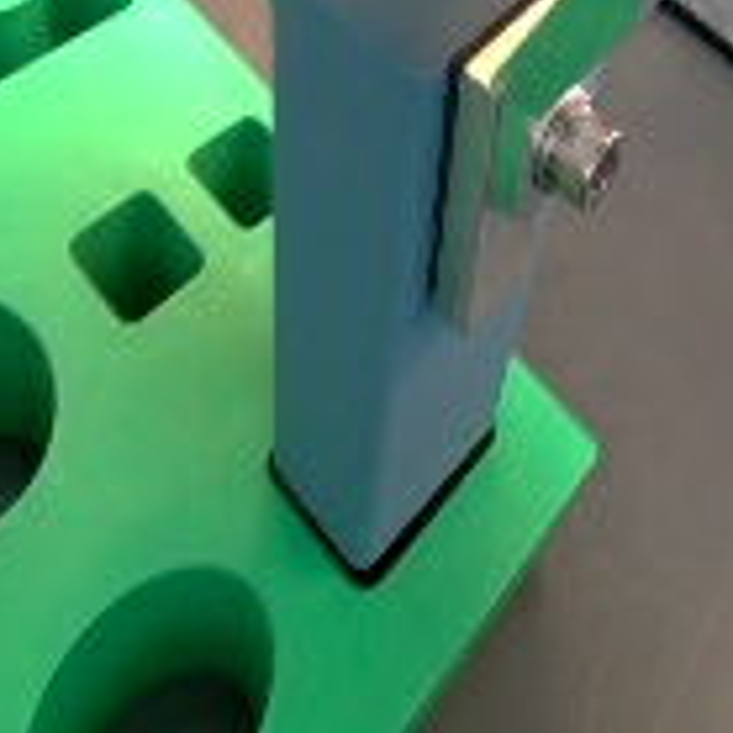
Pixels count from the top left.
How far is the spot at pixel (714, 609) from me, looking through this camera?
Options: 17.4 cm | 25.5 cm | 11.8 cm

25.5 cm

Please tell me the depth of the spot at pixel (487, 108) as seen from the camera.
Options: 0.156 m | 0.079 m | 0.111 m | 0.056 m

0.111 m

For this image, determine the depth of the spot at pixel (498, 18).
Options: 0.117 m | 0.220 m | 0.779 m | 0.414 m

0.117 m

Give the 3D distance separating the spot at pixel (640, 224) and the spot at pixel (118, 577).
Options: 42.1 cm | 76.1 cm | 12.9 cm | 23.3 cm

23.3 cm

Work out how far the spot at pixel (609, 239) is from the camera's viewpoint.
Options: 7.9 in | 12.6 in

12.6 in

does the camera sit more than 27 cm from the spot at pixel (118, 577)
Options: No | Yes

No

